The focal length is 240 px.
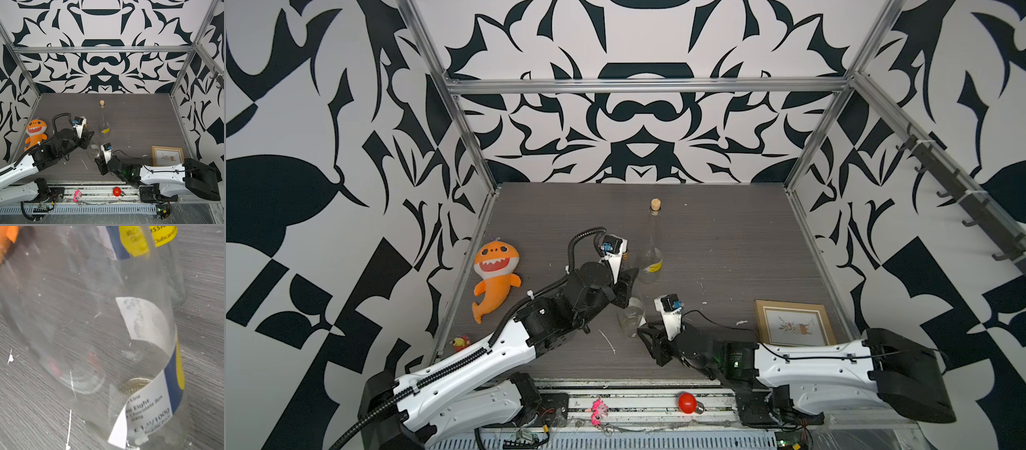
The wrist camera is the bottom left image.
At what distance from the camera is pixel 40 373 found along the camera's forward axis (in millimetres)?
268

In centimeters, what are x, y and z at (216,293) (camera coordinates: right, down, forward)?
(10.0, -4.0, 23.6)

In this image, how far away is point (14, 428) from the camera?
24.6cm

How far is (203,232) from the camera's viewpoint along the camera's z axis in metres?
0.278

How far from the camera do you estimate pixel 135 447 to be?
0.129 m

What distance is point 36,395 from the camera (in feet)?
0.838

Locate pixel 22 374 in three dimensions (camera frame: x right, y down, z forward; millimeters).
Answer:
(-109, 41, 277)

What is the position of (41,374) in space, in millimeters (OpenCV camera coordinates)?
(-83, 39, 267)

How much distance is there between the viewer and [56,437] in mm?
225

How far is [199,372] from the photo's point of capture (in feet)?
0.681

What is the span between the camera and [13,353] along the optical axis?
0.299 meters

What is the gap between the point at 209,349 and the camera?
8.40 inches
